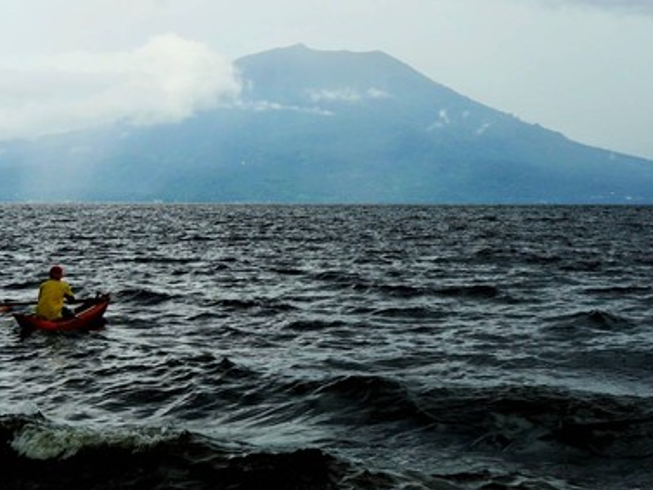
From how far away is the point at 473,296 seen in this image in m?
33.0

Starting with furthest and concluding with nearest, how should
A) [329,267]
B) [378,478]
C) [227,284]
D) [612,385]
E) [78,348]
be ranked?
1. [329,267]
2. [227,284]
3. [78,348]
4. [612,385]
5. [378,478]

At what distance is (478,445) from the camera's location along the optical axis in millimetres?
13787

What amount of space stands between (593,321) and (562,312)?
2438 mm

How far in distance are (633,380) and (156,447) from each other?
438 inches

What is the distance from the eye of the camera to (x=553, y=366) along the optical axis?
19.8 m

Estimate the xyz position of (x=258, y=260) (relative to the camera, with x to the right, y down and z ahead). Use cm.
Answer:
(-456, 106, 5276)

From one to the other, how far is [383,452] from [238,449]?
7.92 ft

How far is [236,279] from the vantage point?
40.6 meters

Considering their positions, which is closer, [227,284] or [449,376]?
[449,376]

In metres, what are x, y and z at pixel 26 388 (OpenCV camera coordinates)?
(-6.77, 3.27, 17.26)

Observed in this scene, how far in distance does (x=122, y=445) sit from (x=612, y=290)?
91.0 ft

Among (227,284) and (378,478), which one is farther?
(227,284)

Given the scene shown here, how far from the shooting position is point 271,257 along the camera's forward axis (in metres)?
55.8

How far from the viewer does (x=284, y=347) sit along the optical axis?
22266 millimetres

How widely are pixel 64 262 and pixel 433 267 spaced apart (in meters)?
24.2

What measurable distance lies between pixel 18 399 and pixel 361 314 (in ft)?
47.8

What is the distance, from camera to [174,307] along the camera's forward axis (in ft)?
101

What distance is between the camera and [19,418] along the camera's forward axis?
46.1 feet

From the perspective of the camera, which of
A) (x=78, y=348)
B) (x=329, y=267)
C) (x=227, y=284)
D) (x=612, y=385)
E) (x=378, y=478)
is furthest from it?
(x=329, y=267)

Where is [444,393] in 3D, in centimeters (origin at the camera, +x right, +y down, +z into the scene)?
(240, 307, 1668)

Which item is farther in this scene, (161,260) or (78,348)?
(161,260)

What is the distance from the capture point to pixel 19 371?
19.2 m
